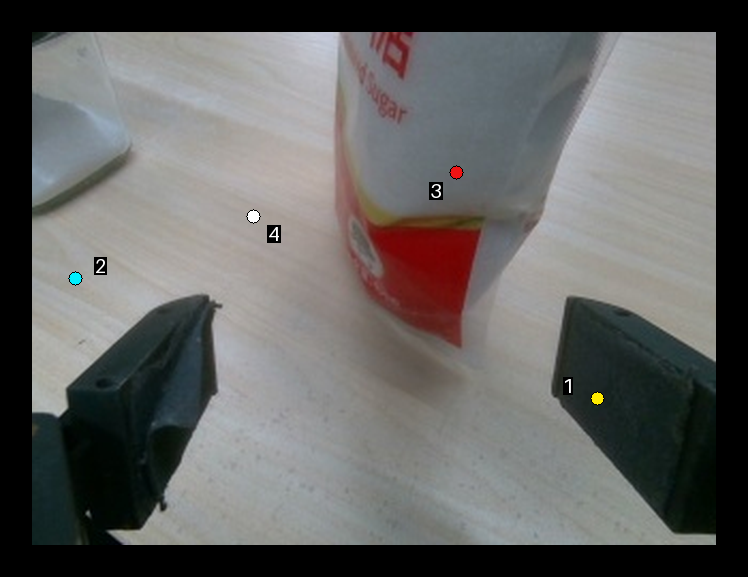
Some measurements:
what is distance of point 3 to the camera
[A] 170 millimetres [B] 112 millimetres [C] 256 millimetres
[B]

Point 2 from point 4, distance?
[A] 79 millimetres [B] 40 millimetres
[A]

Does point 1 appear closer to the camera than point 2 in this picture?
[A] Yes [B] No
[A]

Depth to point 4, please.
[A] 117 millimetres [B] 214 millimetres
[B]

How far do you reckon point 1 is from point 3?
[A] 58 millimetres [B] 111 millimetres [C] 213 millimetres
[A]

